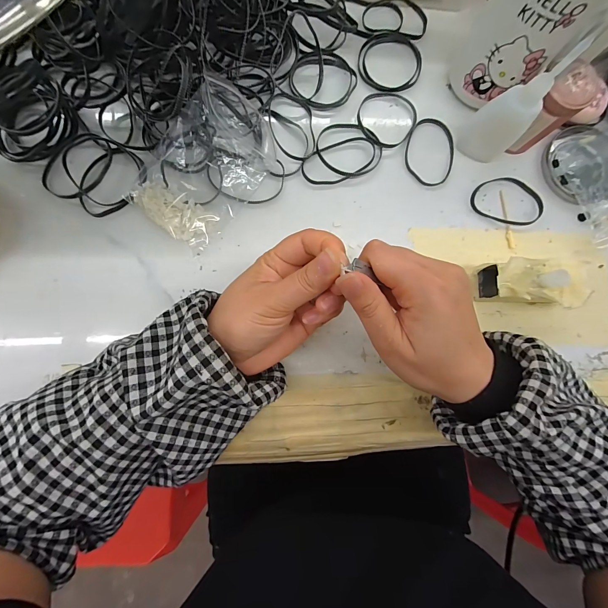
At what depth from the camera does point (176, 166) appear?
265mm

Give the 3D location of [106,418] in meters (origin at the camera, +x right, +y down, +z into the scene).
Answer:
(-0.130, 0.075, 0.194)

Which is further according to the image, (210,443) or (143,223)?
(143,223)

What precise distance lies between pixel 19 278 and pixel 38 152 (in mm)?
112

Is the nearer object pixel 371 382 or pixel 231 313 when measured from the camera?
pixel 231 313

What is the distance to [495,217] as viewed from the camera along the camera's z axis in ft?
0.97

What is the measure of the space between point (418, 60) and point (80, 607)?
1.44 metres

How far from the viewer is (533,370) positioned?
191mm

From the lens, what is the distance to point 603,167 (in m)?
0.31

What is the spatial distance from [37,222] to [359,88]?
1.083 feet

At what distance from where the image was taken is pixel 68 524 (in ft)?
0.69

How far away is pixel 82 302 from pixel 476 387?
32.0 cm

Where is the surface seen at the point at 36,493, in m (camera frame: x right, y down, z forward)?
(-0.167, 0.118, 0.185)

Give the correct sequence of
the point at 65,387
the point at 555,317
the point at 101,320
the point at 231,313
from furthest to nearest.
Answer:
the point at 555,317, the point at 101,320, the point at 65,387, the point at 231,313

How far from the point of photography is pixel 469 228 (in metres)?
0.29

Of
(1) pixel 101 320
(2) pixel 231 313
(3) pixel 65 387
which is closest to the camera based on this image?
(2) pixel 231 313

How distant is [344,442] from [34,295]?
0.30 meters

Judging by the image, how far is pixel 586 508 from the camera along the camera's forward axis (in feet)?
0.68

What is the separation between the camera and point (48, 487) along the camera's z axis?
0.19 meters

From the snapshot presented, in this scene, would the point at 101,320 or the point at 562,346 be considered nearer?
the point at 101,320

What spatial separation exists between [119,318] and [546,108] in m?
0.41

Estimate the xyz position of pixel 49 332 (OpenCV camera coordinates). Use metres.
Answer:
(-0.224, 0.025, 0.257)

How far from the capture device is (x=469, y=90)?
0.28 metres
